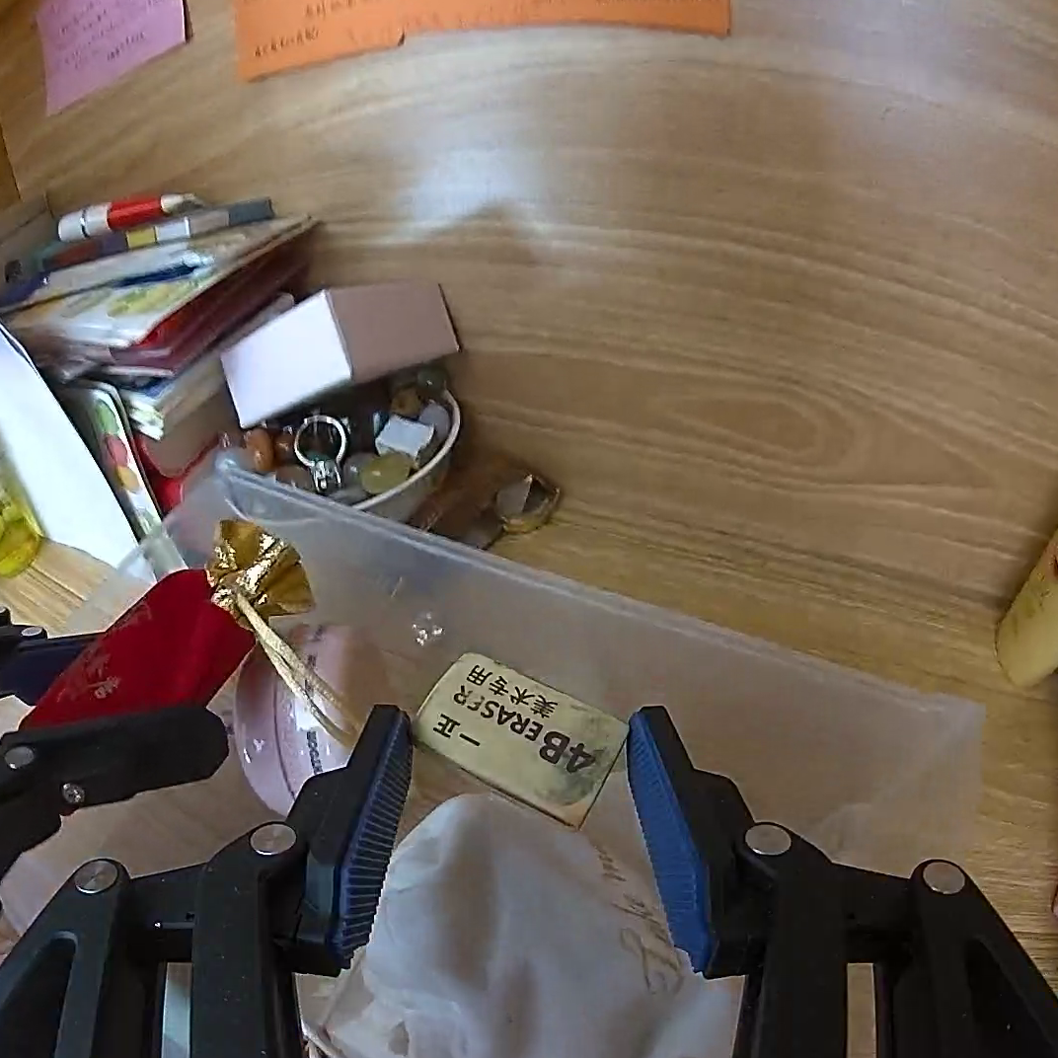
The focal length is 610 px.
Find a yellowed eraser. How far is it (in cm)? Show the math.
Location: (520, 738)
Endpoints: (429, 692), (606, 778)
Apparent size = sqrt((606 - 429)^2 + (778 - 692)^2) = 197 px
True size: about 4.0 cm
Depth = focal length * true size / apparent size = 610 * 4.0 / 197 = 12.4 cm
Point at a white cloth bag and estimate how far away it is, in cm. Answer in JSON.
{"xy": [525, 916], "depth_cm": 10.6}
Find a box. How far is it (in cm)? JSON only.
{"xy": [722, 649], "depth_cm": 14.1}
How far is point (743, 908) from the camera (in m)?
0.068
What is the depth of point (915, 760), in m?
0.131
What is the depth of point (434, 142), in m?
0.193
